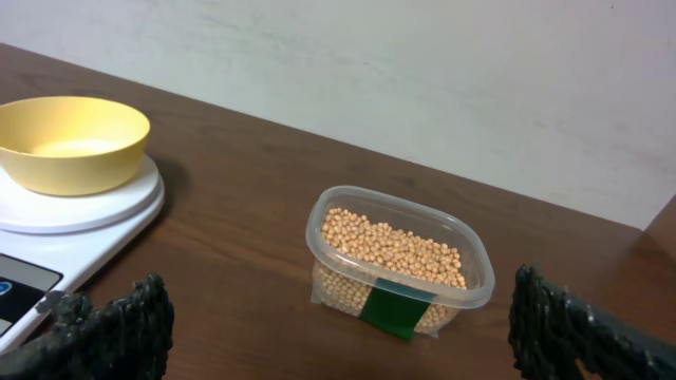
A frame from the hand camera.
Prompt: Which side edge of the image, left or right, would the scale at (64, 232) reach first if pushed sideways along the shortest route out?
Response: left

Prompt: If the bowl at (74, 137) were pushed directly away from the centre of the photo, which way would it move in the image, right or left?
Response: left

